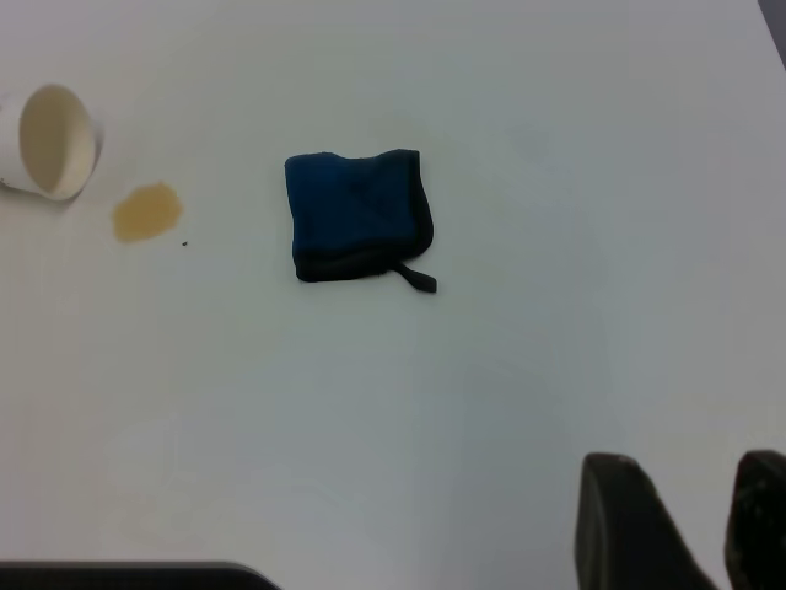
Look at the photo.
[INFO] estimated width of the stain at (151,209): 5.5 centimeters.
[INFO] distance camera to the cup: 60.2 centimeters.
